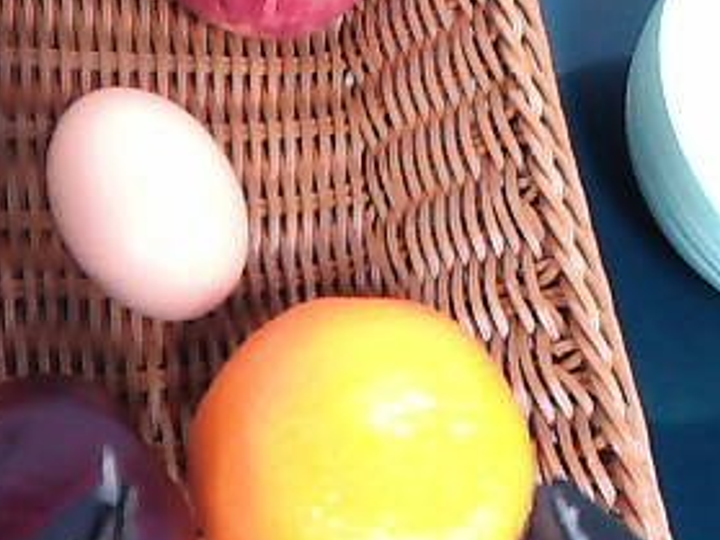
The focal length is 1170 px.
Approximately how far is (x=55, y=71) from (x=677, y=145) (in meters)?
0.172

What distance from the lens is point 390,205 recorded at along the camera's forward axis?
33.1 cm

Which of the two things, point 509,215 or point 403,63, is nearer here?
point 509,215

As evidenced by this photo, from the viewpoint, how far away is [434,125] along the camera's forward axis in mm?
323

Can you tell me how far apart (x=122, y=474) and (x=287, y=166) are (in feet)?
0.413

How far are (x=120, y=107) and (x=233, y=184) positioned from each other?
0.033 m

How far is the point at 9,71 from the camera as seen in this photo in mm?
311

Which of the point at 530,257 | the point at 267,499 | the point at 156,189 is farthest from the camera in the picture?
the point at 530,257

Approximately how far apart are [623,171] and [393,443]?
0.174 metres

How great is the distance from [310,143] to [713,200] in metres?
0.112

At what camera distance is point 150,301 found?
10.78 inches

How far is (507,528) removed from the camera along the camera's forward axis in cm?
25.7

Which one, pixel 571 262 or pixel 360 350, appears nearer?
pixel 360 350

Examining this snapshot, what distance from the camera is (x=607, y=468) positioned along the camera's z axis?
0.281m

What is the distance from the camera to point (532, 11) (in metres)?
0.310

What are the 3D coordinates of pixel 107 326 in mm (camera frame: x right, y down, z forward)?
(-65, 14, 299)

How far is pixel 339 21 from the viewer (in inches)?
13.80

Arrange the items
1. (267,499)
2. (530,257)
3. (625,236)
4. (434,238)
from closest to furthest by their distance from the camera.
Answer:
1. (267,499)
2. (530,257)
3. (434,238)
4. (625,236)

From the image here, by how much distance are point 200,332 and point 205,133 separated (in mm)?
55

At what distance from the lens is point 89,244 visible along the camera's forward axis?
10.67 inches

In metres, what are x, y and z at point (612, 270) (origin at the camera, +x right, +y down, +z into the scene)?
(0.080, 0.000, 0.371)

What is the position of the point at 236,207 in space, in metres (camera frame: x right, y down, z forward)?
(-0.030, -0.015, 0.282)

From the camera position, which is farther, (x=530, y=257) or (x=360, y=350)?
(x=530, y=257)
